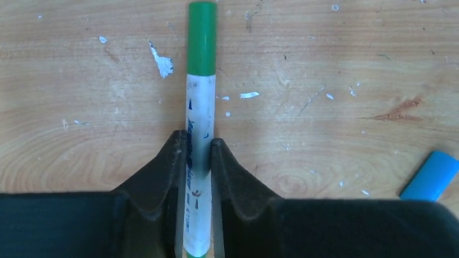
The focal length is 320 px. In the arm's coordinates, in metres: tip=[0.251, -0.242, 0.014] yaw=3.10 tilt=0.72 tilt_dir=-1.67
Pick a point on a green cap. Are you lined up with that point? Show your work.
Green cap: at (202, 11)
Where the gripper would land, going straight down: (199, 143)
Gap right in the image ≈ 0.000 m
Gap up in the image ≈ 0.059 m
Image right, in the arm's axes = (cos(yaw), sin(yaw)) = (cos(3.10), sin(3.10)) = (-0.999, 0.042)
Image up, in the arm's axes = (-sin(yaw), cos(yaw)) = (-0.042, -0.999)
Move = gap right × image right + gap up × image up = 0.000 × (-0.999, 0.042) + 0.059 × (-0.042, -0.999) = (-0.002, -0.059) m
Target = tip + move = (0.251, -0.242) + (-0.002, -0.059) = (0.249, -0.301) m
Length of the move = √((-0.002)² + (-0.059)²) = 0.059 m
Lined up (within 0.02 m)? 0.059 ≥ 0.02, so no
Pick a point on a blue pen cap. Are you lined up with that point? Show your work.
Blue pen cap: at (436, 174)
Where the gripper would land, going straight down: (199, 143)
Gap right in the image ≈ 0.113 m
Gap up in the image ≈ -0.012 m
Image right, in the arm's axes = (cos(yaw), sin(yaw)) = (cos(3.10), sin(3.10)) = (-0.999, 0.042)
Image up, in the arm's axes = (-sin(yaw), cos(yaw)) = (-0.042, -0.999)
Move = gap right × image right + gap up × image up = 0.113 × (-0.999, 0.042) + (-0.012) × (-0.042, -0.999) = (-0.112, 0.017) m
Target = tip + move = (0.251, -0.242) + (-0.112, 0.017) = (0.139, -0.225) m
Length of the move = √((-0.112)² + 0.017²) = 0.113 m
Lined up (within 0.02 m)? 0.113 ≥ 0.02, so no
